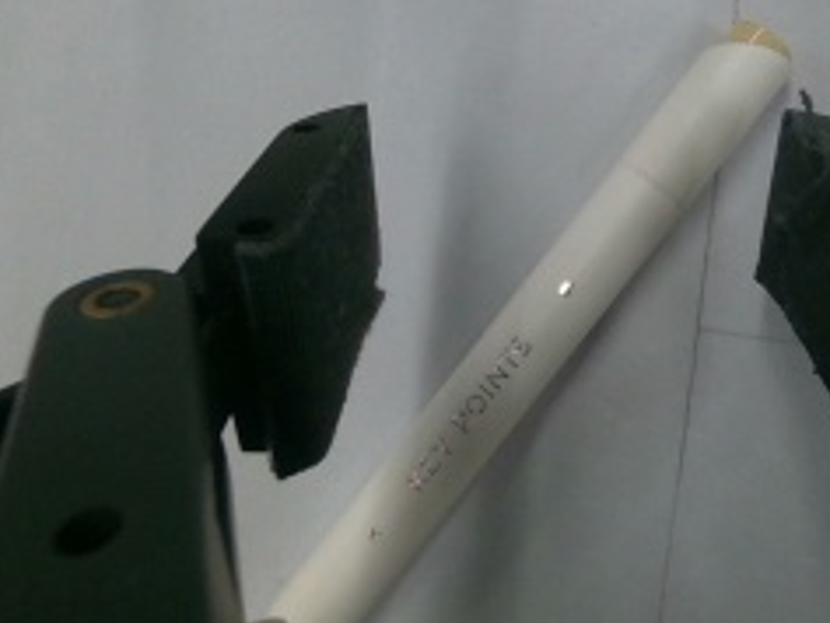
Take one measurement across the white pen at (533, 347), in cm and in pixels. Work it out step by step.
True span: about 1.2 cm
Edges: (497, 320), (558, 367)
Apparent span = sqrt((558 - 497)^2 + (367 - 320)^2) = 77 px
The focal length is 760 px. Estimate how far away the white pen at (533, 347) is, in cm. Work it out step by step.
Distance = focal length * true span / apparent span = 760 * 1.2 / 77 = 11.8 cm
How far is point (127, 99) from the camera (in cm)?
13.5
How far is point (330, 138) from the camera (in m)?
0.094
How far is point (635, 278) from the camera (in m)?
0.122
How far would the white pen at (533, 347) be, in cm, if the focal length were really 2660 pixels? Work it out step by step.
Distance = focal length * true span / apparent span = 2660 * 1.2 / 77 = 41.5 cm
